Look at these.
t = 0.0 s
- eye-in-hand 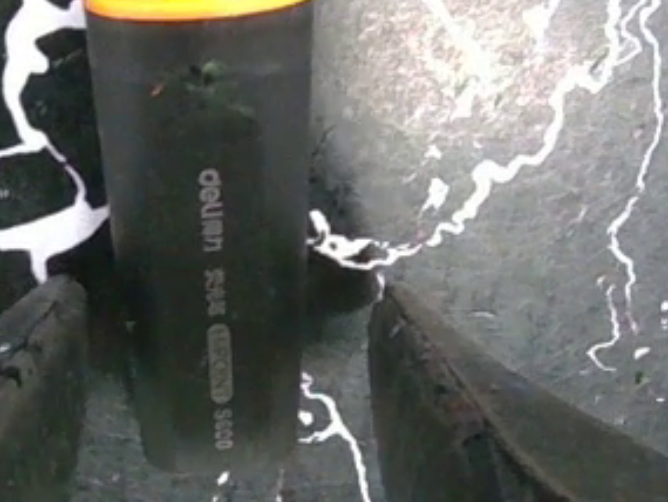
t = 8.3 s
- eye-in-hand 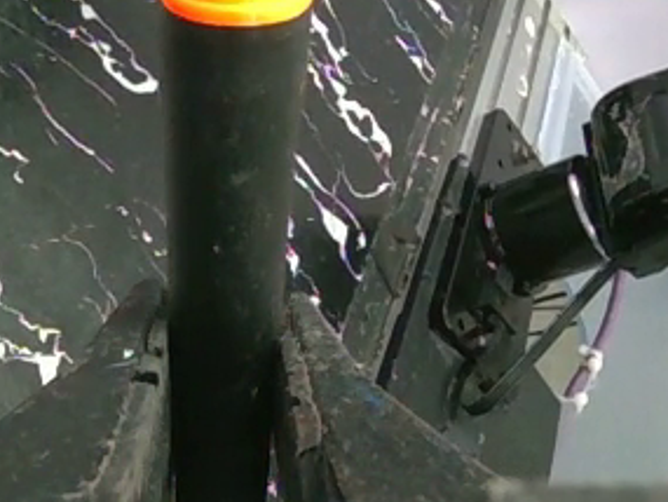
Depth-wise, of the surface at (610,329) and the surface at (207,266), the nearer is the surface at (207,266).
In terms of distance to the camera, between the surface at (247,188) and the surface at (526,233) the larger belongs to the surface at (526,233).
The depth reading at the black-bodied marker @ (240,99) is 10.1 cm.
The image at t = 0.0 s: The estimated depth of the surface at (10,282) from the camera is 14.4 cm.
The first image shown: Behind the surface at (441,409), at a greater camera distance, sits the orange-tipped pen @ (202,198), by 2.7 cm.
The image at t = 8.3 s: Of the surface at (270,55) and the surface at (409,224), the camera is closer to the surface at (270,55).
